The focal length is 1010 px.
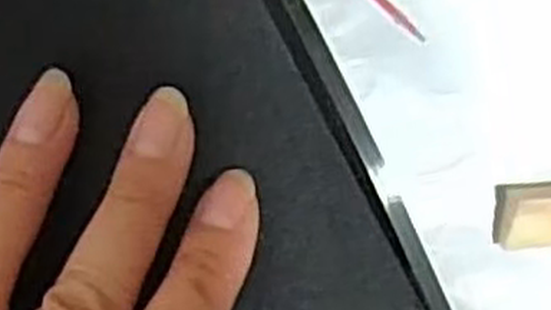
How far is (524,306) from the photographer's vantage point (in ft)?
1.867

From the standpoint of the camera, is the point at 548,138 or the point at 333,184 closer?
the point at 333,184

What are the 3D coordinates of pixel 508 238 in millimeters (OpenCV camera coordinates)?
(127, 46, 564)

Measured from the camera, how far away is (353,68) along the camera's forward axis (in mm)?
559

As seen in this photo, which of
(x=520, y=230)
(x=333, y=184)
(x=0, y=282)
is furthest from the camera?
(x=520, y=230)

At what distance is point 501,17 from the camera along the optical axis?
0.579m

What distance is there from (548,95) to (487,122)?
0.129 ft

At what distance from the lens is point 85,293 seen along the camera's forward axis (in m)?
0.203

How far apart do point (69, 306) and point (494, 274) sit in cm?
40.5

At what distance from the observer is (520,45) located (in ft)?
1.906

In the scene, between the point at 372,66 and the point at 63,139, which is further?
the point at 372,66

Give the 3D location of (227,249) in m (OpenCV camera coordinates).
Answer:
(-0.010, 0.020, 0.214)

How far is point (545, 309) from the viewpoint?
569mm

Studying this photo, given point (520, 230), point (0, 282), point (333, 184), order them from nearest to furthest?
point (0, 282) < point (333, 184) < point (520, 230)

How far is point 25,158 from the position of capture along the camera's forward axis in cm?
21.2

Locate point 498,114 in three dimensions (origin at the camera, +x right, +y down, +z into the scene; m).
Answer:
(0.124, -0.023, 0.580)

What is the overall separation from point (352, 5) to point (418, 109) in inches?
2.70

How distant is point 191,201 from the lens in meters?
0.224

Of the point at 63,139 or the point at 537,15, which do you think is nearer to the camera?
the point at 63,139

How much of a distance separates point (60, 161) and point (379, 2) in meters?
0.375

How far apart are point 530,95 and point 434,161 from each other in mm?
67

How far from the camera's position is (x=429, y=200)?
1.865 ft
